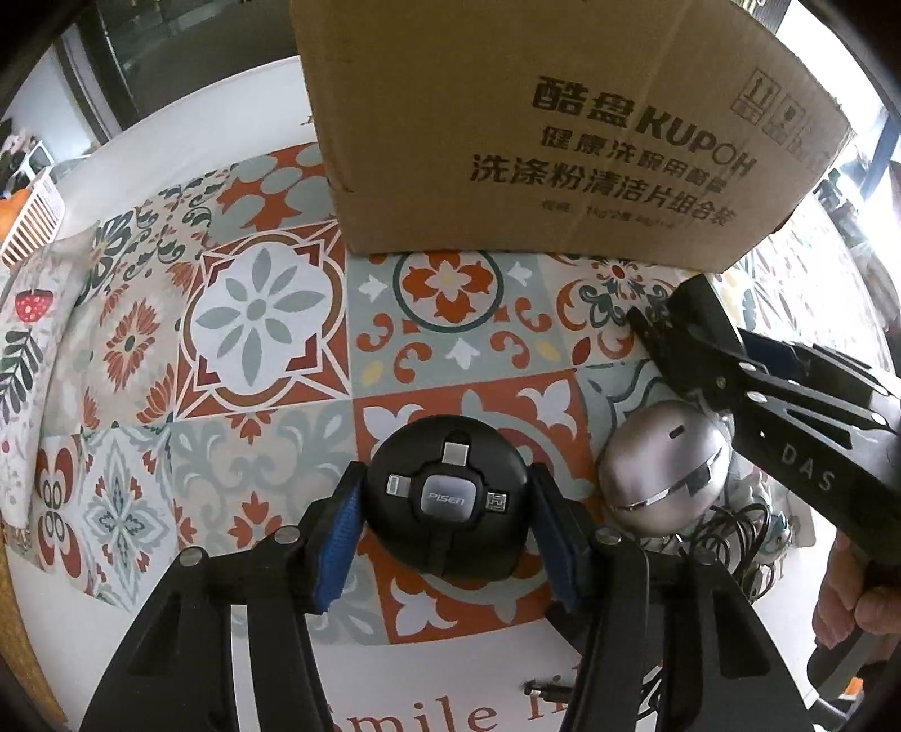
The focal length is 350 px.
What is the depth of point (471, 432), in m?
0.105
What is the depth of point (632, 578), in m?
0.057
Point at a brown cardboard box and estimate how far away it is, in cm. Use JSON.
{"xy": [652, 130], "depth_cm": 7.8}
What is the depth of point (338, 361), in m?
0.136
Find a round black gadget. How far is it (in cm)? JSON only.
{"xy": [445, 499], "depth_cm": 9.4}
